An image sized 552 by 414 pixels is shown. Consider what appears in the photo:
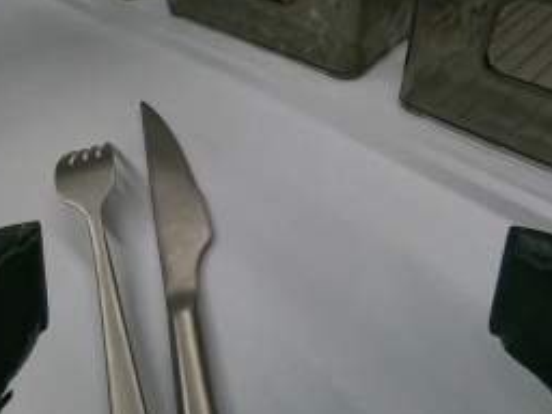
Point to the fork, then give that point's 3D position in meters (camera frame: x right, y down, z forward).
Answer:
(95, 225), at (-0.068, 0.007, 0.170)

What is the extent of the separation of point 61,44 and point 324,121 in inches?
7.30

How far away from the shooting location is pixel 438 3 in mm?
184

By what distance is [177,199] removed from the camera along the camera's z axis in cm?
18.8

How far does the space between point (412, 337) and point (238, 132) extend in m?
0.117

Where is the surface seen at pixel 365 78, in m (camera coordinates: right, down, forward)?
(0.044, -0.064, 0.238)

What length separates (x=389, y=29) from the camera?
0.242 meters

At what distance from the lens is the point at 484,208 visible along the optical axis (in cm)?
18.0

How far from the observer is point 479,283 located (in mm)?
159

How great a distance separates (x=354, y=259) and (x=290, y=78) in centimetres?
11.5

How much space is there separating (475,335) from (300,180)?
0.084 m

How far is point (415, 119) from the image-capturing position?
21.5cm

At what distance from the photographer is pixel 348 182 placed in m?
0.192

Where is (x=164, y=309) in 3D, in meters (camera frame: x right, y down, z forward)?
(-0.038, 0.035, 0.156)

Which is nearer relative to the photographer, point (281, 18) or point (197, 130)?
point (197, 130)

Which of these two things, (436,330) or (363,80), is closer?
(436,330)

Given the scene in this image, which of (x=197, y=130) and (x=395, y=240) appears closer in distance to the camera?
(x=395, y=240)

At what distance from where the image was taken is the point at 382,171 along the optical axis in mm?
195
